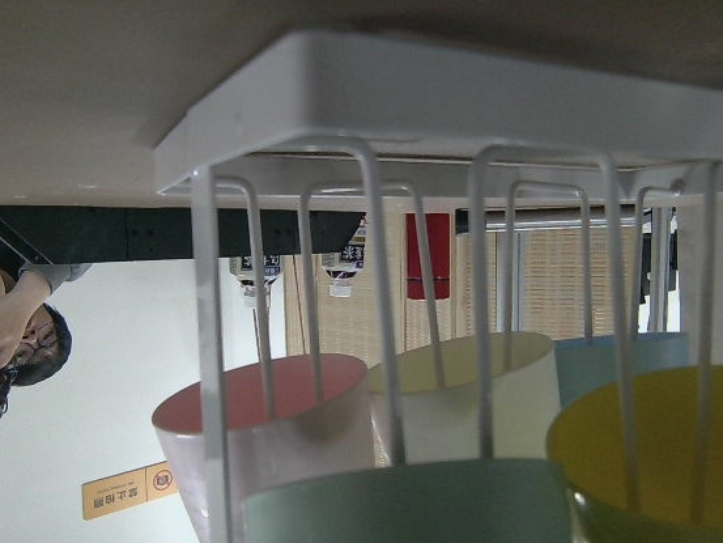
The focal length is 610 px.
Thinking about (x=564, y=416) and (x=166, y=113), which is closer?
(x=166, y=113)

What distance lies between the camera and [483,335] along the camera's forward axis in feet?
0.400

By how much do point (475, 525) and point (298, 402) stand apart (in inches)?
3.61

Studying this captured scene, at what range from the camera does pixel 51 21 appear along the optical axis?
8.1 cm

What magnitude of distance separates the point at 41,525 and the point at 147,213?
223.7 centimetres

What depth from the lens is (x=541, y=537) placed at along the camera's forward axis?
0.113 meters

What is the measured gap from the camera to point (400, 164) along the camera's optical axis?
238 millimetres

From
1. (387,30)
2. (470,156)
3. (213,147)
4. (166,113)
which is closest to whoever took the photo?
(387,30)

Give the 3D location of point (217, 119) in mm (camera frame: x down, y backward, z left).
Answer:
(-29, -117, 28)

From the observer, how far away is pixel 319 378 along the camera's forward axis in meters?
0.196

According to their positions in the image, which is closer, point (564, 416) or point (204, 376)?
point (204, 376)

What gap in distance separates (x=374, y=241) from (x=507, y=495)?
0.173ft

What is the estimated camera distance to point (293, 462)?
0.178m

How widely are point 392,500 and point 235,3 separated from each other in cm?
8.3

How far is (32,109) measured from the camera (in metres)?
0.134

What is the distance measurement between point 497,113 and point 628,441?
97 millimetres

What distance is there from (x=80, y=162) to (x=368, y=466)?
15.2 centimetres

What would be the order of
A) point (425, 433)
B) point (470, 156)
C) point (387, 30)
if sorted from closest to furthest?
point (387, 30)
point (425, 433)
point (470, 156)

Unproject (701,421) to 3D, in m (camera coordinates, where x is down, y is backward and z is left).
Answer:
(0.040, -0.164, -0.091)

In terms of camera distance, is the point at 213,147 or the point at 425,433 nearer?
the point at 213,147

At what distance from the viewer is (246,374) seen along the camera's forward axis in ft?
0.738

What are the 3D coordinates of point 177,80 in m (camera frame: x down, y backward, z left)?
(-0.035, -0.112, 0.034)

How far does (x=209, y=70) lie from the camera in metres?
0.106
